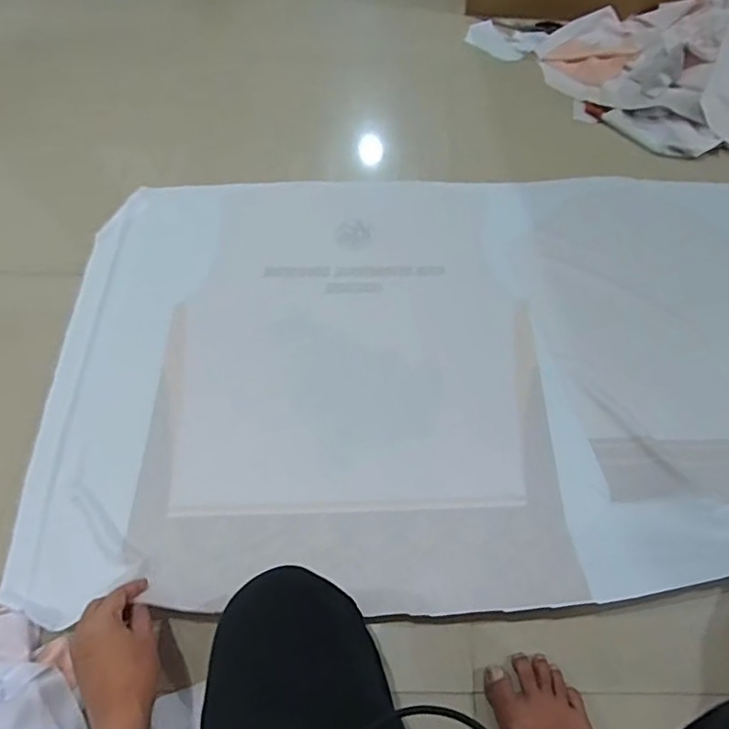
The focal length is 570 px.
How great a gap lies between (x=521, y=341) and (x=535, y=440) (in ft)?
0.504

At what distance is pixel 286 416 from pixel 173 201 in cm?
44.7

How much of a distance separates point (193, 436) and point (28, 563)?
0.244m

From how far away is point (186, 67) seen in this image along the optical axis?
1754 mm

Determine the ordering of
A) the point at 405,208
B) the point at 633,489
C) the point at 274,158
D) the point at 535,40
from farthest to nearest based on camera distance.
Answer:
the point at 274,158
the point at 535,40
the point at 405,208
the point at 633,489

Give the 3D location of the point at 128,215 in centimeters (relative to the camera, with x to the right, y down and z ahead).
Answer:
(-39.3, -24.5, 102.9)

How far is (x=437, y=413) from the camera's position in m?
0.810

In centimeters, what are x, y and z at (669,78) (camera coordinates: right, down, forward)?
(57.1, -52.8, 104.8)

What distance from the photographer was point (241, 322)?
0.896m

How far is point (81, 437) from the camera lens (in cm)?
80.9

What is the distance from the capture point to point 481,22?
1.258 meters

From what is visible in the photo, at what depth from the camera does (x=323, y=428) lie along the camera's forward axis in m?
0.818

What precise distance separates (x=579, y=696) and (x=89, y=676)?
51.3 cm

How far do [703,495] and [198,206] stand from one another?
906 mm

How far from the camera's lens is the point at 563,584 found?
0.638 meters

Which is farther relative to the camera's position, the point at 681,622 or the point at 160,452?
the point at 160,452

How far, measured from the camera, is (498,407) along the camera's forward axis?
31.29 inches

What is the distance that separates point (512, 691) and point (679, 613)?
0.764 ft

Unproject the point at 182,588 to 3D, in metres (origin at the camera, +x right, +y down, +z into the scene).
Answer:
(-0.209, 0.263, 0.659)

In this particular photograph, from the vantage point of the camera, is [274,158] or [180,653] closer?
[180,653]

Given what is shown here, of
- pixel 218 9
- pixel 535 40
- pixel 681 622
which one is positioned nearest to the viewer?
pixel 681 622

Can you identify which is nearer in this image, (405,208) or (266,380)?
(266,380)

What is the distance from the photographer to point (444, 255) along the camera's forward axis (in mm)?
954
